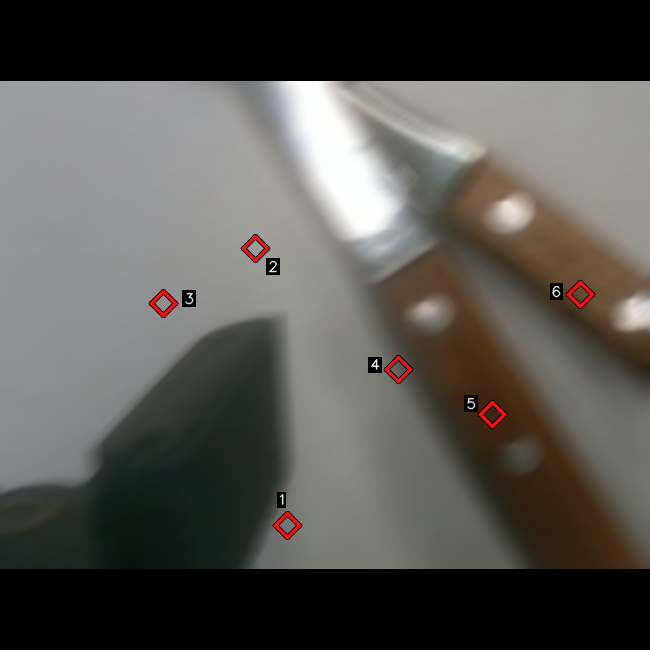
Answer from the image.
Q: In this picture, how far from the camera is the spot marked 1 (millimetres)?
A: About 129mm.
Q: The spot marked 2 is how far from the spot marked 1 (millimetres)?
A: About 50mm.
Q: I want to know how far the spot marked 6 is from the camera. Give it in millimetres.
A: About 113mm.
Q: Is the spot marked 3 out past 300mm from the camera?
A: No.
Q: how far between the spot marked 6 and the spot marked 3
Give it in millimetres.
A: About 74mm.
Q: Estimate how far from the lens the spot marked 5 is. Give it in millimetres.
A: About 114mm.
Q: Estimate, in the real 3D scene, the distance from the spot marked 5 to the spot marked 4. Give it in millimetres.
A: About 21mm.
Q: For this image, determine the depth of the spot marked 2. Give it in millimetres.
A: About 132mm.
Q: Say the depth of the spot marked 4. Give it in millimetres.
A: About 128mm.
